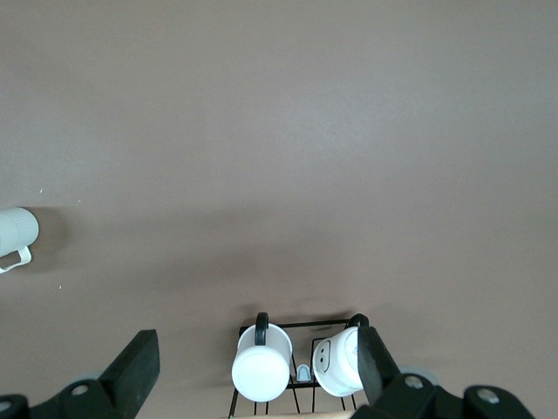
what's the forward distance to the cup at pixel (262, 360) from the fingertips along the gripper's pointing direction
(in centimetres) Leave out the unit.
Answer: 30.8
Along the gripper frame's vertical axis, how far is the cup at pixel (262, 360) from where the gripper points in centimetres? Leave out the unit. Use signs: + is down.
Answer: 19.5
